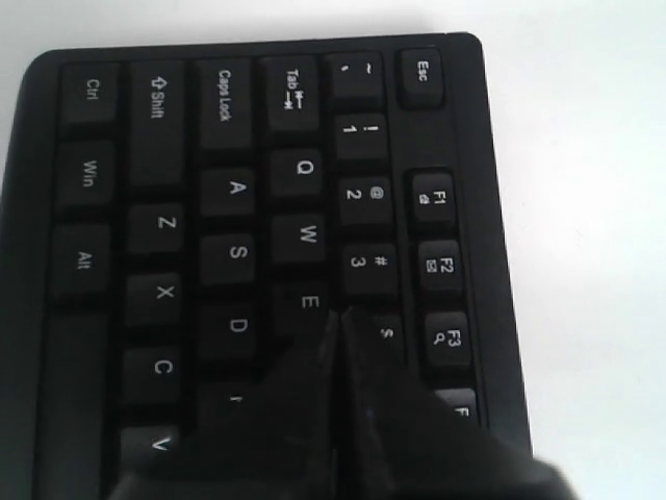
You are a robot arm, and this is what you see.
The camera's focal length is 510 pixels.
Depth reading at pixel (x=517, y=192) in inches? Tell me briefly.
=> It's 6.5 inches away.
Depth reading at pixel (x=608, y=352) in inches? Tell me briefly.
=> It's 6.1 inches away.
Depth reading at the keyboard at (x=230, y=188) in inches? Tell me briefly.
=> It's 5.6 inches away.
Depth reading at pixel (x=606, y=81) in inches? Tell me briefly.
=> It's 6.8 inches away.
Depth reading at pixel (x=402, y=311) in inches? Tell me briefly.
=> It's 5.4 inches away.
